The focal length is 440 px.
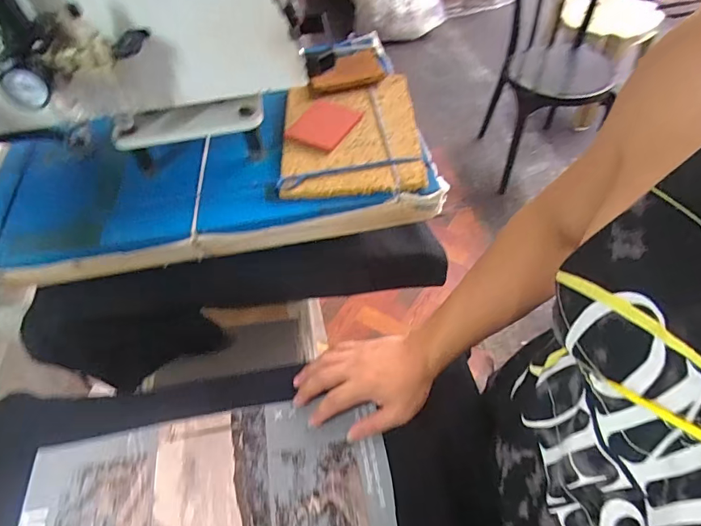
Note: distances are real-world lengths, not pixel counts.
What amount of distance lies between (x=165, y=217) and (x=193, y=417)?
25.0 centimetres

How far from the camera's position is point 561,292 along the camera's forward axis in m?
0.307

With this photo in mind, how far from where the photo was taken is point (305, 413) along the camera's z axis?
517mm

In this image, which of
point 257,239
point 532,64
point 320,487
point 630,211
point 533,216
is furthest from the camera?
point 532,64

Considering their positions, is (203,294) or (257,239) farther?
(203,294)

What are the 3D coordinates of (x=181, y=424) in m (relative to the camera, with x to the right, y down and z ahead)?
(-0.202, 0.193, 0.517)

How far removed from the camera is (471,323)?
0.479m

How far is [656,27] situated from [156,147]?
249.8 centimetres

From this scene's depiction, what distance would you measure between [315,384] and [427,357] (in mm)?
134

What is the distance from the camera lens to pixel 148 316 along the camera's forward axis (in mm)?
689

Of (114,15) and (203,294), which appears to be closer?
(114,15)

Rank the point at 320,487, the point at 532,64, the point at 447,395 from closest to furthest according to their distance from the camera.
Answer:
the point at 320,487 → the point at 447,395 → the point at 532,64

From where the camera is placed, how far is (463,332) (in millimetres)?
484

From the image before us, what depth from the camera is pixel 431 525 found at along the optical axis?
1.922ft

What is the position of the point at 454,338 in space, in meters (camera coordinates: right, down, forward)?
(0.114, 0.084, 0.487)

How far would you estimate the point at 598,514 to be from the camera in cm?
28.9

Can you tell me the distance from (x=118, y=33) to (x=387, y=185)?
1.147 ft

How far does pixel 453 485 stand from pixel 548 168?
1.957 m

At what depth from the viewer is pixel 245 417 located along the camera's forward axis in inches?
20.44

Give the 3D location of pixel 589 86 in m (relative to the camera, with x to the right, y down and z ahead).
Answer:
(1.122, -0.828, 2.084)

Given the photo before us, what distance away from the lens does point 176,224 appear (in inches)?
21.60

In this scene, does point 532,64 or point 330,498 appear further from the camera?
point 532,64

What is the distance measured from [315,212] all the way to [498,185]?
1.768 meters
